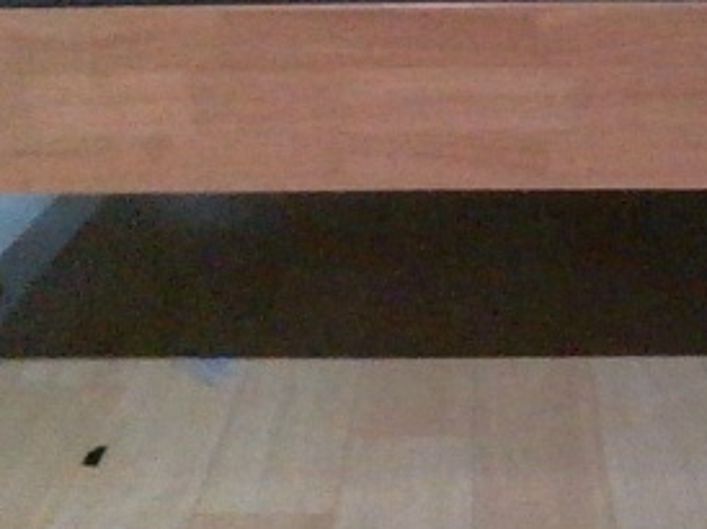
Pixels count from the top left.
Taking depth into account, the surface at [574, 525] and the surface at [630, 525] are 5.3 centimeters apart.
The surface at [414, 514] lies at roughly 96.1 centimeters from the camera.
Going straight from the surface at [414, 514] to the surface at [132, 501] covers 27.4 centimeters.
The scene depth at the surface at [132, 501] is 101.8 centimeters.
From the viewpoint of this photo, the surface at [574, 525] is 92.6 centimeters away.
The image puts the surface at [390, 458] at a depth of 104.0 centimeters.
distance from the surface at [501, 507] to the surface at [390, 458] is roughly 13.5 centimeters
